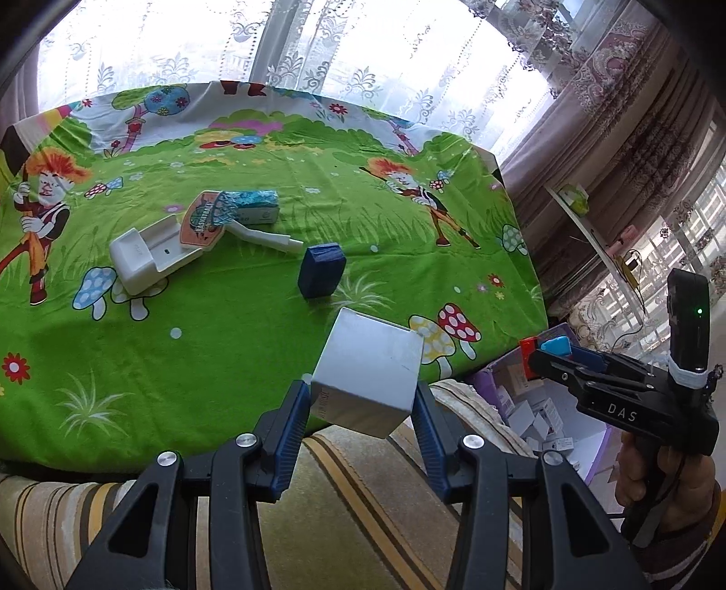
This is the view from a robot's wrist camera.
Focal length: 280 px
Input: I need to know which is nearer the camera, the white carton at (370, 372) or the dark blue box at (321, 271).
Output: The white carton.
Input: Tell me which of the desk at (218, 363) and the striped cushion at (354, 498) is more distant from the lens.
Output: The desk.
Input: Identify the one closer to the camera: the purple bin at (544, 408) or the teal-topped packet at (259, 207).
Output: The teal-topped packet.
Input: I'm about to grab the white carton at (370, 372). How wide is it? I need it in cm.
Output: Roughly 3.9 cm.
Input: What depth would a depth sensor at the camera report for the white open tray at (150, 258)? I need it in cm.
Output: Roughly 18.4 cm.
